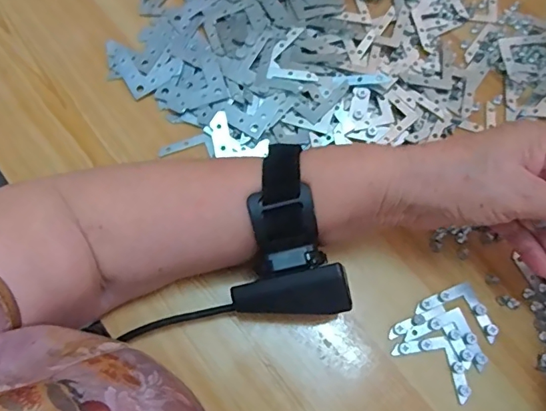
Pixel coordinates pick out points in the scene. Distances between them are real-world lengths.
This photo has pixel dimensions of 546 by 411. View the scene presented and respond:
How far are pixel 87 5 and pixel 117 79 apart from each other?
86 mm

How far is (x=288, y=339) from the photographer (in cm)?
31.7

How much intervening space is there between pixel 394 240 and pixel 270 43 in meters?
0.18

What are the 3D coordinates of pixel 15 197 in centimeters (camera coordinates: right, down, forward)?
(-13.8, -0.4, 24.8)

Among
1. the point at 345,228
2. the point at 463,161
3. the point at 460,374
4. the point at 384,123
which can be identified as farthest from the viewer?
the point at 384,123

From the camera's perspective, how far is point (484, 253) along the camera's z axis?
342mm

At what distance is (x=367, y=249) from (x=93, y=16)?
301 mm

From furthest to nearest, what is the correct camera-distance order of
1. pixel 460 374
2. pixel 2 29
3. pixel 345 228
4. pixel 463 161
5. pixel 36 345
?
pixel 2 29 → pixel 460 374 → pixel 345 228 → pixel 463 161 → pixel 36 345

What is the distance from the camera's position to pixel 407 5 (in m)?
0.41

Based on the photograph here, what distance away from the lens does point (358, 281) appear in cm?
33.1

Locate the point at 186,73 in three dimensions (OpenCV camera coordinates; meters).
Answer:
(-0.068, -0.103, 0.378)

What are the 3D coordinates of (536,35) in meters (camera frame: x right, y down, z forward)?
(0.211, -0.135, 0.405)

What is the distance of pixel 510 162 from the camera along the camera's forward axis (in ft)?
0.84

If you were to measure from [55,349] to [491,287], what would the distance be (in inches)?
10.91

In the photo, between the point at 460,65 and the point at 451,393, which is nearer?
the point at 451,393

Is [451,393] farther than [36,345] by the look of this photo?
Yes

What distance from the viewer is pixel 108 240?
263mm

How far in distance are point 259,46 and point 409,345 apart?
0.25m

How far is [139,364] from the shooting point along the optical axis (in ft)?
0.67

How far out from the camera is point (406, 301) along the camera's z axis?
32.7cm

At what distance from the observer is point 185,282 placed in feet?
1.05

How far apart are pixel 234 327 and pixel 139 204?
0.361 ft

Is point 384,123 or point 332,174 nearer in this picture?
point 332,174
